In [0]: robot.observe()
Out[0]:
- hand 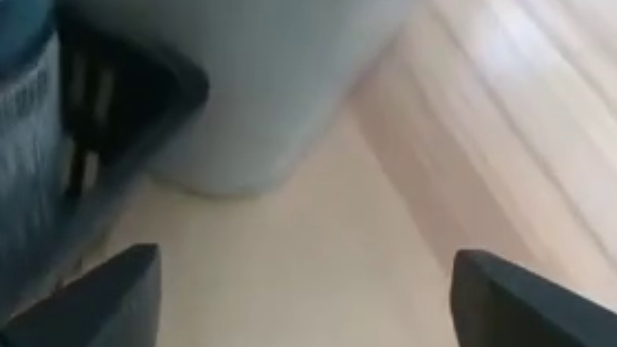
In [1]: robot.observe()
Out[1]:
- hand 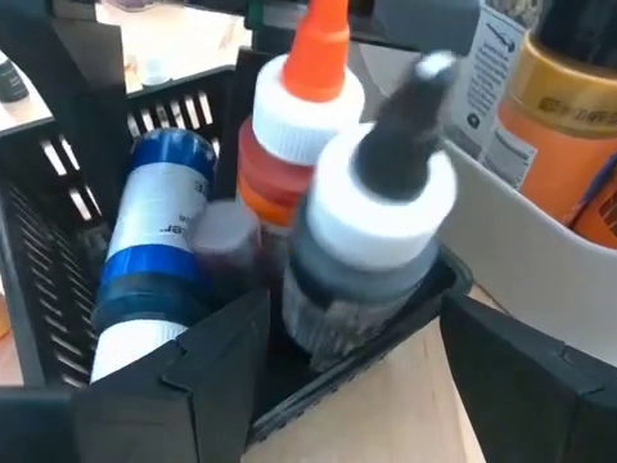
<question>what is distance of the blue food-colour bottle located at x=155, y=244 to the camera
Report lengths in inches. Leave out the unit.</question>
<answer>4.9</answer>
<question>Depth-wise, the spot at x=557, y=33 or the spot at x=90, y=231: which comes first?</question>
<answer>spot at x=557, y=33</answer>
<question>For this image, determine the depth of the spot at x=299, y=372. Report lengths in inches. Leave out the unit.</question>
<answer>5.8</answer>
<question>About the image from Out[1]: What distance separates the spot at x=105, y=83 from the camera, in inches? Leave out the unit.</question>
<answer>5.5</answer>
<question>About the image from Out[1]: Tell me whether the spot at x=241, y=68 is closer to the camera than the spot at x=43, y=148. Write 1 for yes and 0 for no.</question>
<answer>1</answer>
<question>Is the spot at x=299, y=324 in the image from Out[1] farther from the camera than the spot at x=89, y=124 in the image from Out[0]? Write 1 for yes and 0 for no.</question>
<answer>0</answer>
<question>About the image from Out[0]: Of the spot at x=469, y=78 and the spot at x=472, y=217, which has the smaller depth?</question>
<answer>spot at x=472, y=217</answer>
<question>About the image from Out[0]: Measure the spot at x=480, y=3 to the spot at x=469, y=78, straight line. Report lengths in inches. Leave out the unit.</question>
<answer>1.7</answer>
